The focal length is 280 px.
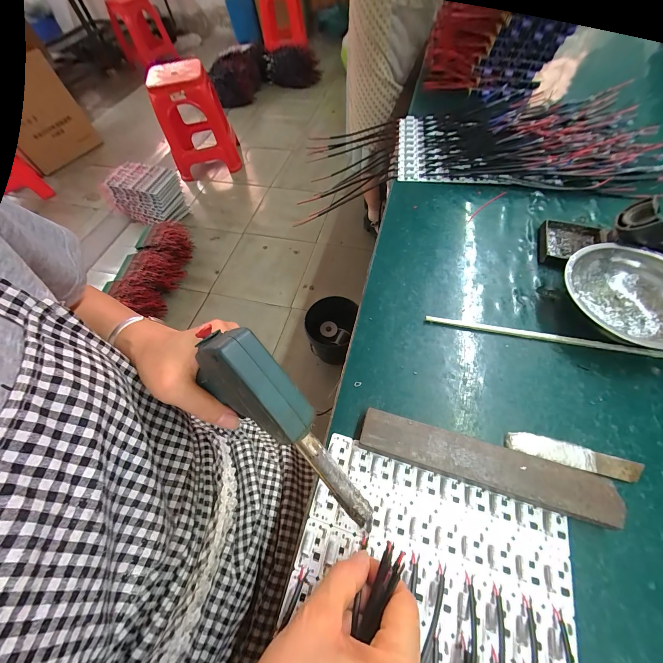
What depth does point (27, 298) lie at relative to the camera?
18.1 centimetres

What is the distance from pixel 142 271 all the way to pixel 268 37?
193.1 centimetres

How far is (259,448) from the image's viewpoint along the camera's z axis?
1.202ft

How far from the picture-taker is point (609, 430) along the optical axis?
0.828 ft

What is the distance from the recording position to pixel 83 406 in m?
0.172

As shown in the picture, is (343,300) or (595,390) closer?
(595,390)

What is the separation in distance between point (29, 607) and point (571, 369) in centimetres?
42.1

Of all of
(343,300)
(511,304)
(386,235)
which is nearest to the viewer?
(511,304)

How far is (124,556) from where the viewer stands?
18.9 centimetres

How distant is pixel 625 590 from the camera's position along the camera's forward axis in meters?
0.202

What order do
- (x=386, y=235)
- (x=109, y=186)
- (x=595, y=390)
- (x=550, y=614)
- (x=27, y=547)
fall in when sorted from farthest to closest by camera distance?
(x=109, y=186), (x=386, y=235), (x=595, y=390), (x=550, y=614), (x=27, y=547)

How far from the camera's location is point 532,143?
16.09 inches

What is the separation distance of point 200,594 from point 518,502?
287mm

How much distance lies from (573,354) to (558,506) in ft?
0.499

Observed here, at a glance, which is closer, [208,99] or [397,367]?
[397,367]

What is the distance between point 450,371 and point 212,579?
298 millimetres

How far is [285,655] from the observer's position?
5.59 inches

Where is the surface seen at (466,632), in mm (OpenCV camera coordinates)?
(94, 210, 196)

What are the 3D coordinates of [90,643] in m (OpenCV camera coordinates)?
(-0.134, 0.174, 0.156)

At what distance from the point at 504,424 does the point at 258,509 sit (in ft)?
0.868

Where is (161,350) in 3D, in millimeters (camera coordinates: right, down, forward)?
(-136, 15, 226)

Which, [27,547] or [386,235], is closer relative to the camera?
[27,547]

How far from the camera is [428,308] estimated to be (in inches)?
13.02
